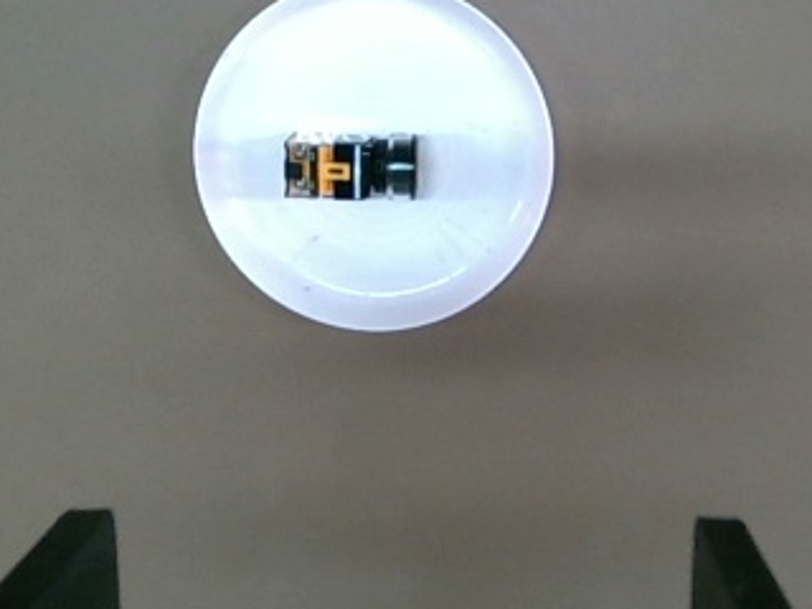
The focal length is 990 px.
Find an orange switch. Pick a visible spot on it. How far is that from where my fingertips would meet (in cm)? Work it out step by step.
Where the fingertips would meet: pixel (413, 541), depth ≈ 16.4 cm
Orange switch: pixel (353, 168), depth ≈ 48.8 cm
Ahead = object depth - fingertip depth = 48.8 - 16.4 = 32.4 cm
Right of the fingertips ≈ -5.1 cm
Down from the fingertips ≈ -6.7 cm
Straight-line distance = √(ahead² + right² + down²) = √(32.4² + (-5.1)² + (-6.7)²) = 33.5 cm
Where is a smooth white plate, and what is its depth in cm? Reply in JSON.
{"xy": [270, 270], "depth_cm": 52.8}
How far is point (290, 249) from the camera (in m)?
0.53
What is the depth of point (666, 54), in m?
0.51
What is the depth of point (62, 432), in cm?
55.2
